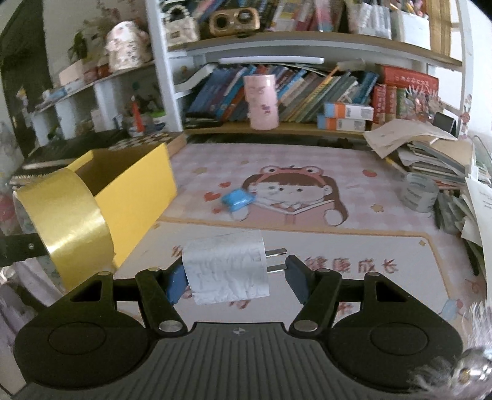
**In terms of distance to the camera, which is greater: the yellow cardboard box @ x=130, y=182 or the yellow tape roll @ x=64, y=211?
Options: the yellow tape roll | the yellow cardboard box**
the yellow cardboard box

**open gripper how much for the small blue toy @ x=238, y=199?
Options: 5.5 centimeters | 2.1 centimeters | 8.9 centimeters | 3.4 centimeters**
3.4 centimeters

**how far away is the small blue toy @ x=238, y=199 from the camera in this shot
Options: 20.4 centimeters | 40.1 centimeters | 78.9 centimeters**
40.1 centimeters

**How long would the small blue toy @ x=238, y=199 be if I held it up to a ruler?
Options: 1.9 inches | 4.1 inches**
1.9 inches

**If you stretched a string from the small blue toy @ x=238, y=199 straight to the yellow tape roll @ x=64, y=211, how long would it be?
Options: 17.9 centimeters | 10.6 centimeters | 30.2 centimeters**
30.2 centimeters

